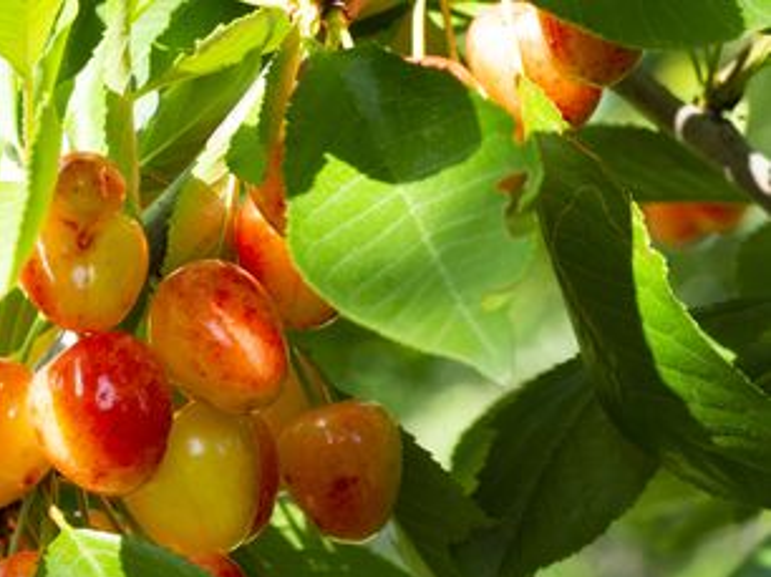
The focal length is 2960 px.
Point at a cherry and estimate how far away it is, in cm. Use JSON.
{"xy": [102, 411], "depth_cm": 39.4}
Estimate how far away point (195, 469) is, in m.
0.415
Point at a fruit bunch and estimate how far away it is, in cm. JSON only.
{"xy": [112, 447], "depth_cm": 40.2}
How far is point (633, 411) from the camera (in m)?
0.431
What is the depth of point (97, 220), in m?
0.396
